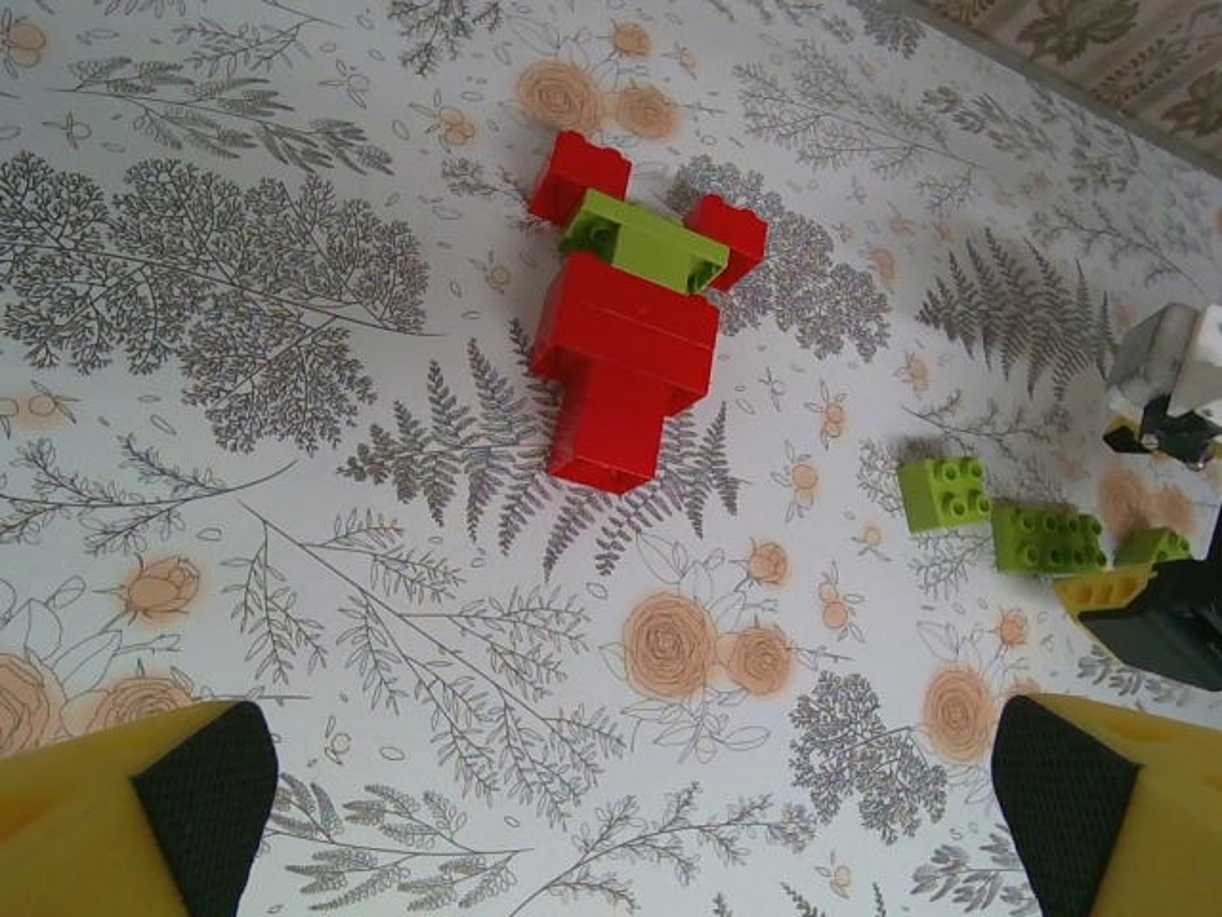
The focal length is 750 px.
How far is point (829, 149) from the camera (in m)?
0.39
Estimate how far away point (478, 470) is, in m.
0.28
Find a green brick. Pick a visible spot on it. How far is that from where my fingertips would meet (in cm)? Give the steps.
Where the fingertips would meet: at (631, 732), depth ≈ 9.4 cm
Green brick: at (944, 495), depth ≈ 33.6 cm
Forward = object depth - fingertip depth = 33.6 - 9.4 = 24.2 cm
Right of the fingertips ≈ 14.6 cm
Down from the fingertips ≈ -1.8 cm
Total distance = √(forward² + right² + down²) = √(24.2² + 14.6² + (-1.8)²) = 28.3 cm
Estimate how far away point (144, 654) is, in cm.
22.4
